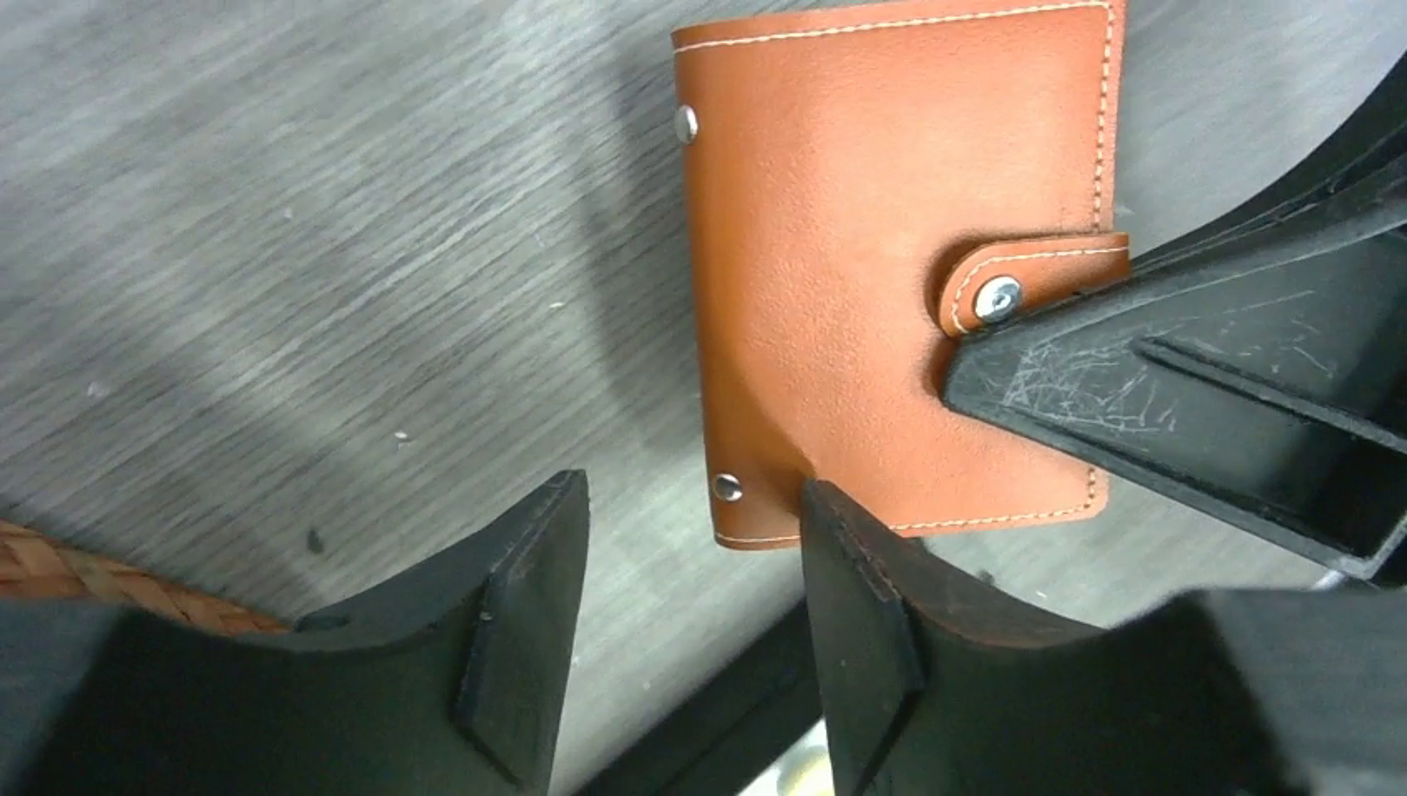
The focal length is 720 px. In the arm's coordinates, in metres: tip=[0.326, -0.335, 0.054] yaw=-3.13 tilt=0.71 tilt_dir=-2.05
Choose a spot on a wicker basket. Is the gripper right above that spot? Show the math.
Wicker basket: at (50, 571)
Spot straight below the gripper: (640, 441)
Error right in the image ≈ -0.116 m
Error up in the image ≈ -0.008 m
Image right, in the arm's axes = (cos(yaw), sin(yaw)) = (cos(-3.13), sin(-3.13)) = (-1.000, -0.012)
Image up, in the arm's axes = (-sin(yaw), cos(yaw)) = (0.012, -1.000)
Move = error right * image right + error up * image up = -0.116 * (-1.000, -0.012) + (-0.008) * (0.012, -1.000) = (0.116, 0.009) m
Target = tip + move = (0.326, -0.335) + (0.116, 0.009) = (0.442, -0.326) m
Length of the move = sqrt(0.116^2 + 0.009^2) = 0.116 m
Lined up (within 0.02 m)? 0.116 >= 0.02, so no
